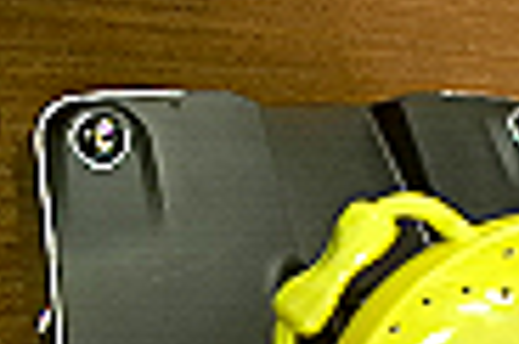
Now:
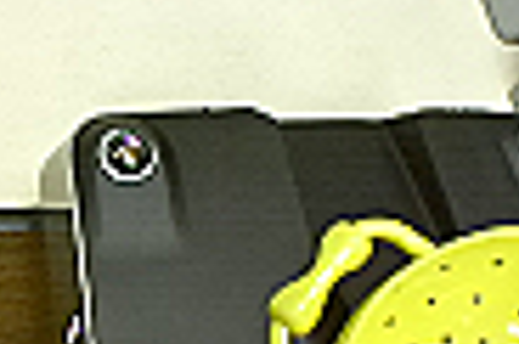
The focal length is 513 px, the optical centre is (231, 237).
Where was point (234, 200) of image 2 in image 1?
[211, 186]
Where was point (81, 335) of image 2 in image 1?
[52, 327]
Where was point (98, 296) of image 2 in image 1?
[69, 286]
